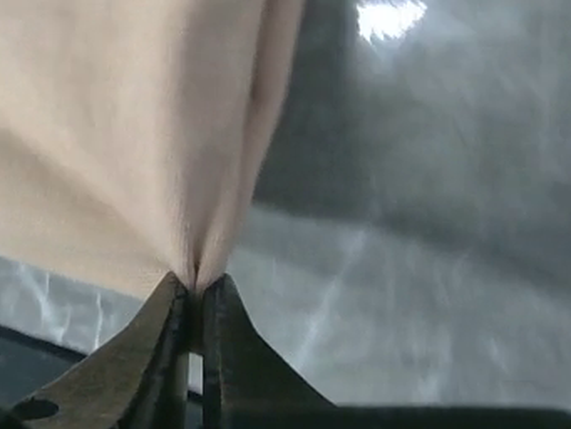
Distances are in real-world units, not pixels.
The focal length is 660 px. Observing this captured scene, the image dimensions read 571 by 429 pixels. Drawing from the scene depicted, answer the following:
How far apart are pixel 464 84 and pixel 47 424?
108mm

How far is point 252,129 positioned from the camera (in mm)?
149

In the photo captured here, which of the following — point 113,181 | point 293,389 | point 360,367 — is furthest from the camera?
point 360,367

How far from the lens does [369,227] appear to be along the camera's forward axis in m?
0.167

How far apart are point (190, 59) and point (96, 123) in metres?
0.035

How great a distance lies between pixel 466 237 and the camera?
0.516ft

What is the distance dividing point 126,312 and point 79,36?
0.107 m

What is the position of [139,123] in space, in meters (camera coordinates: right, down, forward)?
(-0.033, -0.020, 0.145)

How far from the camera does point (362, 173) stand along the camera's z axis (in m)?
0.160

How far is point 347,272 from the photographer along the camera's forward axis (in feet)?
0.582

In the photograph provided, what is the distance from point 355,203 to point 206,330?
0.070 metres

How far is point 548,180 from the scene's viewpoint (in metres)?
0.143

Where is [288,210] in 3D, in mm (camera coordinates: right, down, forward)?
(1, -1, 175)

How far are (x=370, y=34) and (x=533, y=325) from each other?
0.079 meters

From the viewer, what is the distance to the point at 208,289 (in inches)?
5.07

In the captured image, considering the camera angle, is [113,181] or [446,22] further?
[113,181]

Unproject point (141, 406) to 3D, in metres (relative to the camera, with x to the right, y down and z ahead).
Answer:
(-0.017, 0.022, 0.075)

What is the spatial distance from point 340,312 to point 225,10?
91mm

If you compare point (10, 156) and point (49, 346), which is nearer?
point (10, 156)

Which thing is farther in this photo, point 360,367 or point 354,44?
point 360,367

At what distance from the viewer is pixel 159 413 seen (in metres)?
0.078

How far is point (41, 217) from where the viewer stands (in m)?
0.173

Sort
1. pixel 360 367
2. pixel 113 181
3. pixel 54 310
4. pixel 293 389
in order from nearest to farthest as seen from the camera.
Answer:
1. pixel 293 389
2. pixel 113 181
3. pixel 360 367
4. pixel 54 310
